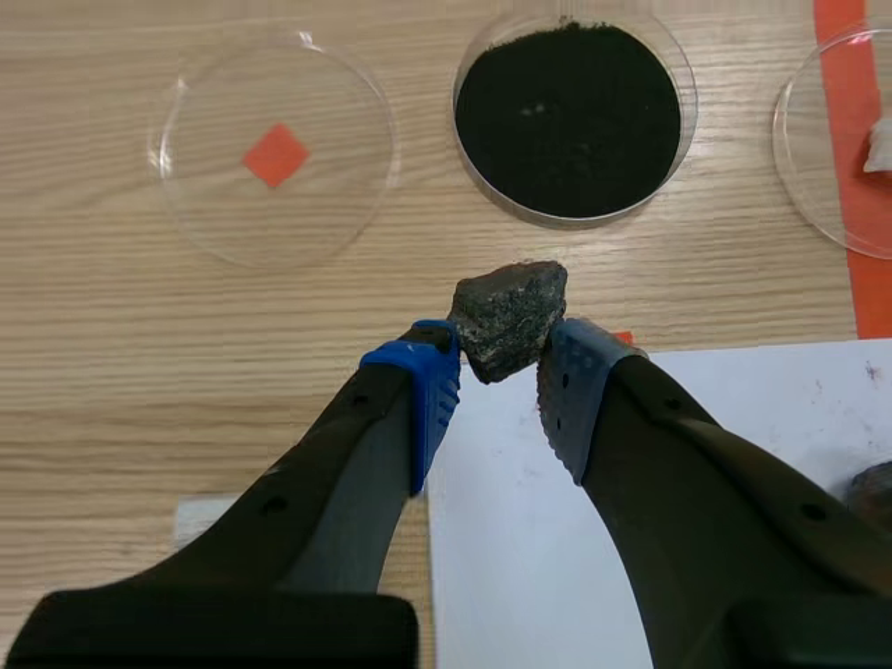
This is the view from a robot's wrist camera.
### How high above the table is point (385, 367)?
0.080 m.

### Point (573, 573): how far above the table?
0.000 m.

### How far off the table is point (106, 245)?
0.000 m.

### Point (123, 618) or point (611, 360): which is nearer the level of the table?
Point (611, 360).

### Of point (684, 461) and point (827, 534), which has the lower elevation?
Point (684, 461).

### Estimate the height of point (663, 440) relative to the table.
0.099 m.

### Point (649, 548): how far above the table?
0.090 m.

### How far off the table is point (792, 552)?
0.126 m.

